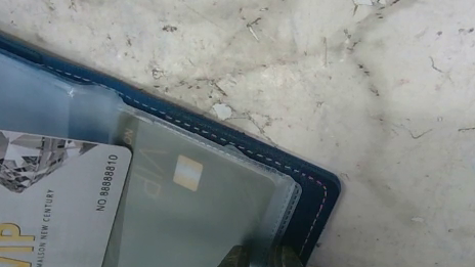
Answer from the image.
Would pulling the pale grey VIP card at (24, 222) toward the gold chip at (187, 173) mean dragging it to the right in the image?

yes

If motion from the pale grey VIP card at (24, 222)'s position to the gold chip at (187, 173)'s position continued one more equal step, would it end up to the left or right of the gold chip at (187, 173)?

right

